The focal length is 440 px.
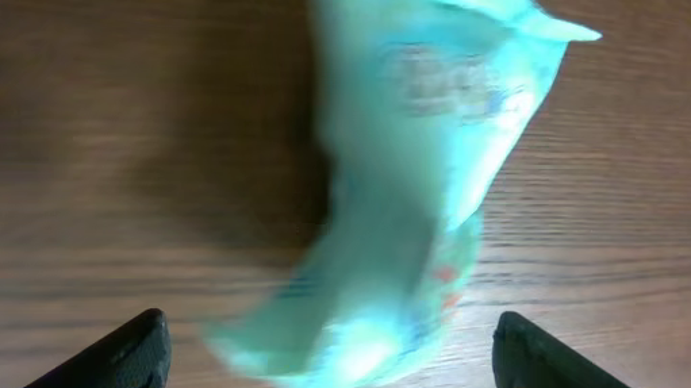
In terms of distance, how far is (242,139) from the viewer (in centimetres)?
12.5

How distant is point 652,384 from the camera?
0.810ft

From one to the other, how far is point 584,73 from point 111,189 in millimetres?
156

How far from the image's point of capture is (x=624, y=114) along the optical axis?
16.3 cm

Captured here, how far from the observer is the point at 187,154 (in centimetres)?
12.2

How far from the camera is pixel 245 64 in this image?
0.116 metres

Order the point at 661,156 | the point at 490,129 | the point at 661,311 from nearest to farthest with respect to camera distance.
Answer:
the point at 490,129 → the point at 661,156 → the point at 661,311

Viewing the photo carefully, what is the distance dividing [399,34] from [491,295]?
121 mm

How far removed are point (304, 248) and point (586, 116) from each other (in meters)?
0.110

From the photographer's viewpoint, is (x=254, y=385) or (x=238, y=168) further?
(x=254, y=385)

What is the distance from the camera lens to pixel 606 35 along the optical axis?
0.483 ft

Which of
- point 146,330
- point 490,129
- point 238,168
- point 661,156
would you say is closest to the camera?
point 146,330

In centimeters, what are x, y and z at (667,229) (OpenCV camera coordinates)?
(14.0, 1.5, 19.6)

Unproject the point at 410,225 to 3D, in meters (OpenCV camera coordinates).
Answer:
(0.016, 0.007, 0.108)

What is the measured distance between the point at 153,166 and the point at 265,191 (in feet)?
0.108

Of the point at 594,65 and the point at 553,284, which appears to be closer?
the point at 594,65

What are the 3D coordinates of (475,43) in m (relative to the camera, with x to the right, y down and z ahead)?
(0.031, -0.036, 0.103)

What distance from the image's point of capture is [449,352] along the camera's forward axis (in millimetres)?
188

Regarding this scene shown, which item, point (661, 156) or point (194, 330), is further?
point (661, 156)

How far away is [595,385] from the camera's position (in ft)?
0.215

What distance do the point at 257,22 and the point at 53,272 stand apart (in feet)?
0.304

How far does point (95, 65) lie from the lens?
0.347 feet

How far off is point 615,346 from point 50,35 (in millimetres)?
262
